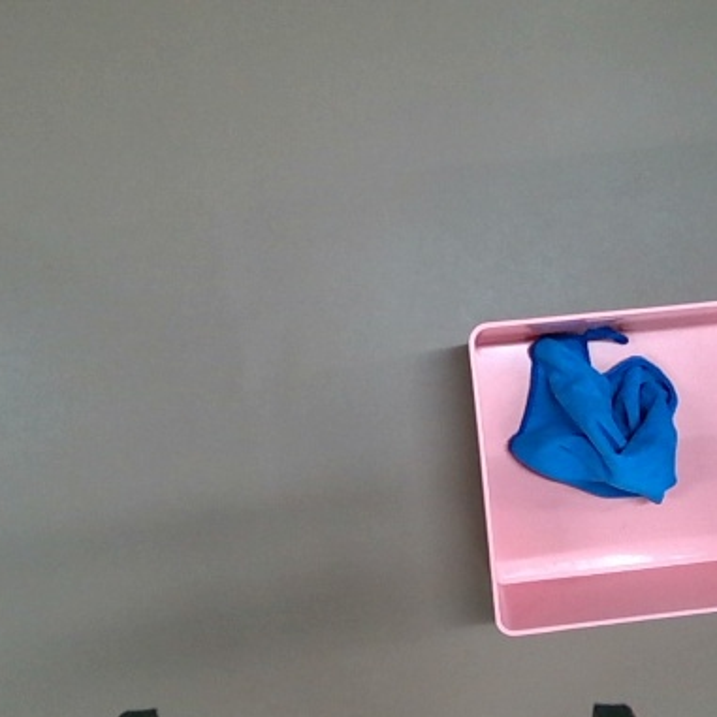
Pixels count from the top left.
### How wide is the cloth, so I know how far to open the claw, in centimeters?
Approximately 12.6cm.

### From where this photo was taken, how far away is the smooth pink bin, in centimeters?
I'd say 60.5cm.

